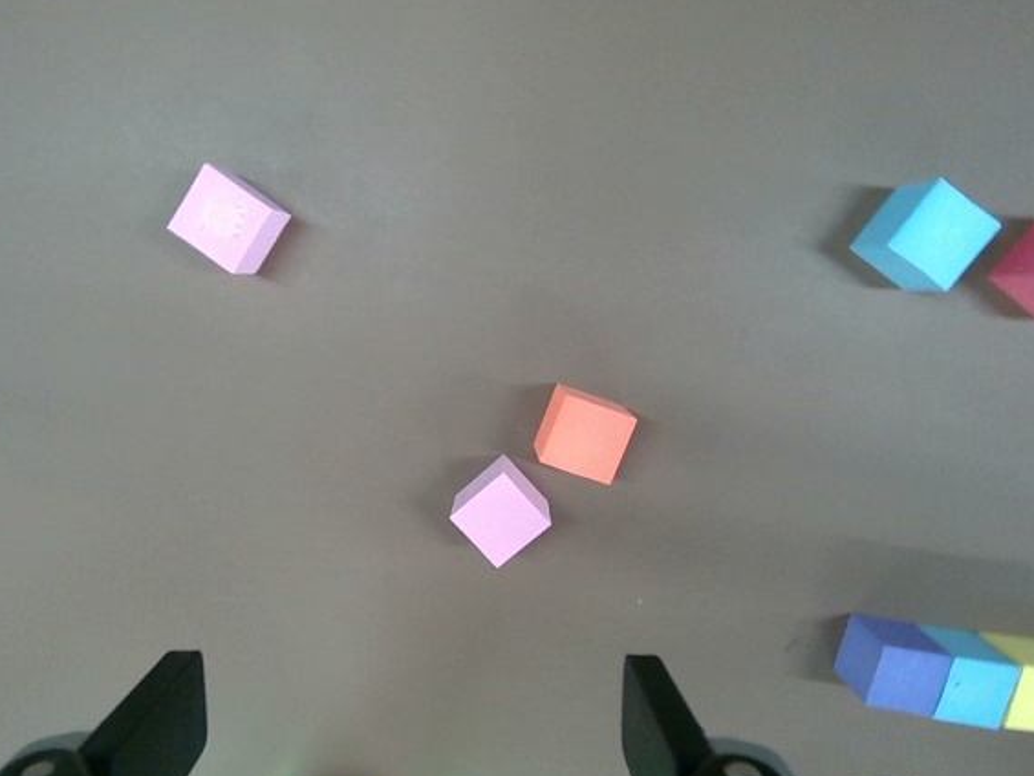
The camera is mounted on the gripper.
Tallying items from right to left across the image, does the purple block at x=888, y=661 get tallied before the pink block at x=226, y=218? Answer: yes
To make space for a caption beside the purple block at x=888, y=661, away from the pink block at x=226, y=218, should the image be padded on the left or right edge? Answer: right
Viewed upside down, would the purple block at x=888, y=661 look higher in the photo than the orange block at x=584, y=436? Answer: yes
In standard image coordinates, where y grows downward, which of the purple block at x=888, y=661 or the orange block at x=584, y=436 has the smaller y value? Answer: the orange block
